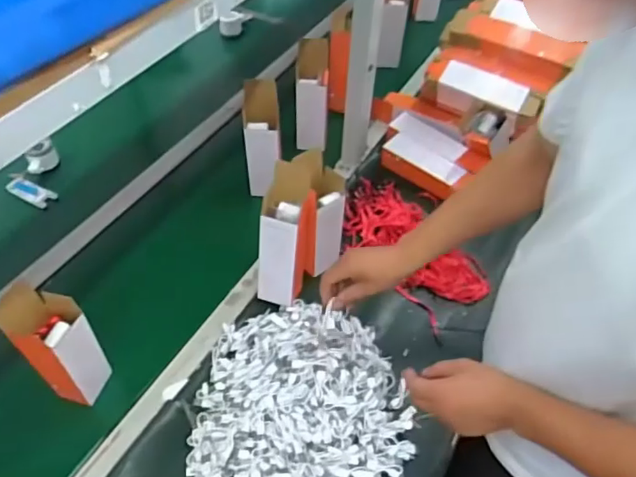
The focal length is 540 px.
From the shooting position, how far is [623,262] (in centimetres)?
48.4

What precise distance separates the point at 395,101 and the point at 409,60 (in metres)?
0.448

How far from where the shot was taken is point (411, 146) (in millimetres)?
1193

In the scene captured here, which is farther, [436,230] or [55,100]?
[436,230]

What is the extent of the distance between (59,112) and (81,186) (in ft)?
2.757

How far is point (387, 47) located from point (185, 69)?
1.838 ft

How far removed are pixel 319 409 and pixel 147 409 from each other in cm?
27.2

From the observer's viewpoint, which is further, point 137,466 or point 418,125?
point 418,125

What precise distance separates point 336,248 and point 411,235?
206 mm

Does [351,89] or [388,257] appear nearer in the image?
[388,257]

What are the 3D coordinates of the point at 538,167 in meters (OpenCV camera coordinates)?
(0.299, -0.097, 0.734)

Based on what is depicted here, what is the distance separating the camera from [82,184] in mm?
1267

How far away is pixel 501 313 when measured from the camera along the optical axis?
0.723 meters

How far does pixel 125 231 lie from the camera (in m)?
1.121

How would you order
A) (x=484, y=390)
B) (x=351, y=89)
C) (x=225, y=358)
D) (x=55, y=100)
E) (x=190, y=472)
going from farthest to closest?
(x=351, y=89) → (x=225, y=358) → (x=190, y=472) → (x=484, y=390) → (x=55, y=100)

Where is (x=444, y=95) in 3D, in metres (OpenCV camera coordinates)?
(0.266, -0.302, 1.137)

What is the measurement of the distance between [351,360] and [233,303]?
9.38 inches

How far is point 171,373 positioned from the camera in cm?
86.9

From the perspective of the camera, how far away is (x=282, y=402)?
31.30 inches

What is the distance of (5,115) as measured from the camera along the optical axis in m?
0.439

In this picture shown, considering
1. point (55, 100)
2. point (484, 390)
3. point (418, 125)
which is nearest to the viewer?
point (55, 100)

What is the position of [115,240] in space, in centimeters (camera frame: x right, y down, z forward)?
(-41.4, 0.5, 110.5)

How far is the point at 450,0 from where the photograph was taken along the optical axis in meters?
1.617
